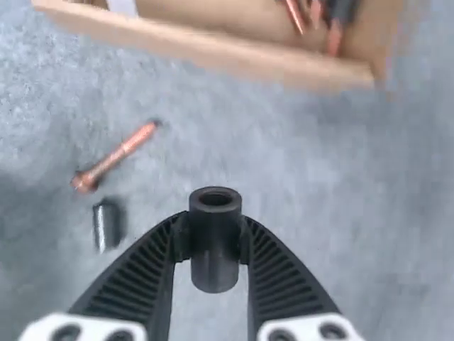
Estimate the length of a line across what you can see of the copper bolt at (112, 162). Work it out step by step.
Real size: about 6.5 cm
Opposite edges: (75, 188), (152, 135)
Apparent size = sqrt((152 - 75)^2 + (188 - 135)^2) = 93 px
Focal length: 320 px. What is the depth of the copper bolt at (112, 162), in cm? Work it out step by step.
Depth = focal length * real size / apparent size = 320 * 6.5 / 93 = 22.4 cm
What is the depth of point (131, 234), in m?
0.250
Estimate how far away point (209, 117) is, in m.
0.236
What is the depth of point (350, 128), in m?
0.238
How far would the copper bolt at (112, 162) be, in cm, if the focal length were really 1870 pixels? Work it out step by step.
Depth = focal length * real size / apparent size = 1870 * 6.5 / 93 = 130.7 cm
